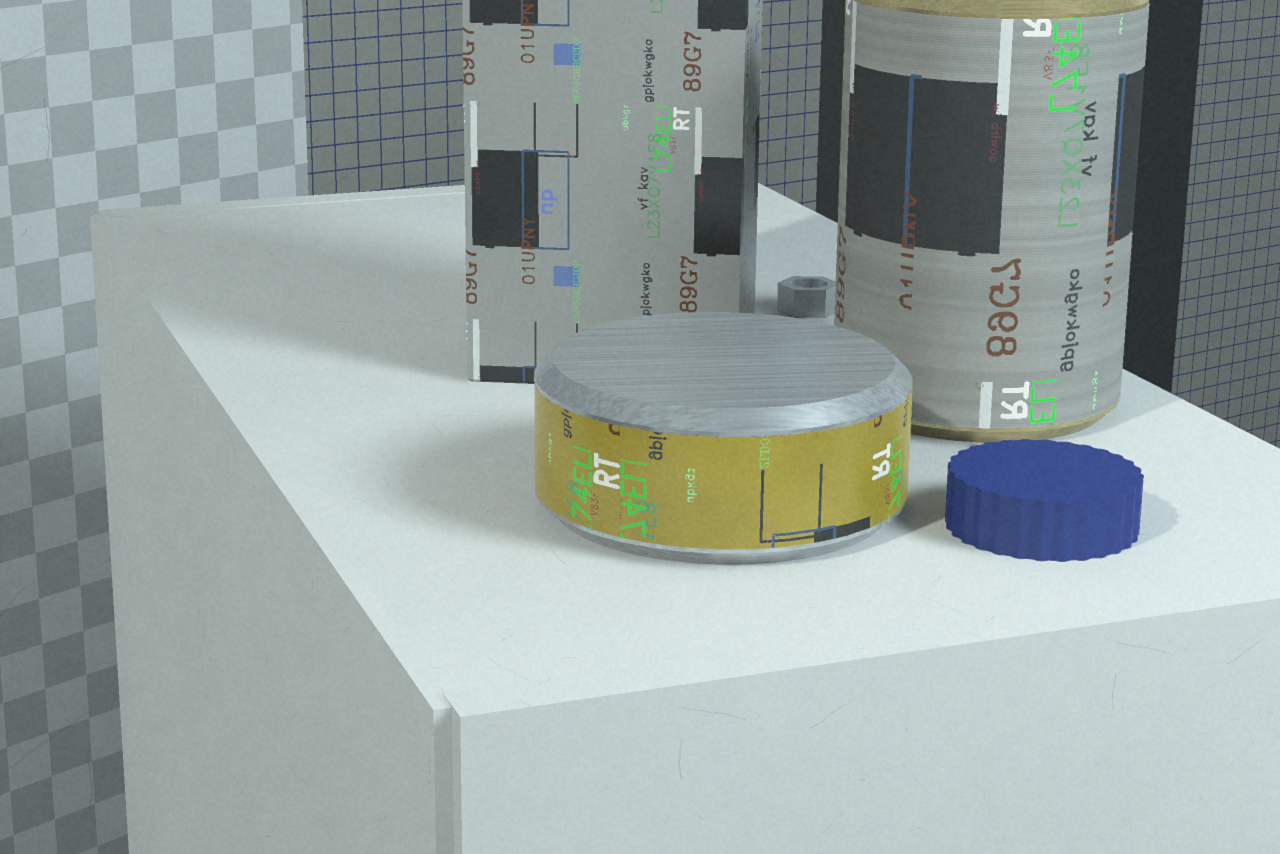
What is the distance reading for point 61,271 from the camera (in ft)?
3.399

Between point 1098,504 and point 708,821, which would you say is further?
point 1098,504

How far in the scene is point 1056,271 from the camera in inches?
22.95

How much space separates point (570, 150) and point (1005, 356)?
0.407 feet

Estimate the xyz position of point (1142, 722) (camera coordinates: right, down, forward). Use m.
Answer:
(0.103, 0.061, 0.497)

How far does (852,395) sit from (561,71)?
0.145 meters

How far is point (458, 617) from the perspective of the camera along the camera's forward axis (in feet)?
1.599

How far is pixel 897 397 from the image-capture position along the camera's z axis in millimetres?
526

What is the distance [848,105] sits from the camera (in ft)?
1.962

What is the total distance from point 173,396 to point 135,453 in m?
0.091

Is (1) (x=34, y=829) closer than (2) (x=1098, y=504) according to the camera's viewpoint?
No

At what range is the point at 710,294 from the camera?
24.72 inches

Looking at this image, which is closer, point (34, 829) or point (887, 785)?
point (887, 785)

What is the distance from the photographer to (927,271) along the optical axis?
0.585m

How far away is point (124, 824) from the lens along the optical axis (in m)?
1.128

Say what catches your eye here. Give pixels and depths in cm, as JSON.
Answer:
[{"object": "can", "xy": [722, 436], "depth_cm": 50.4}, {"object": "nut", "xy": [806, 297], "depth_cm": 70.6}]

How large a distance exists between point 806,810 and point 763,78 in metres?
3.049

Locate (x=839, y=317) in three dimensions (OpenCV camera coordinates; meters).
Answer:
(0.051, -0.028, 0.616)
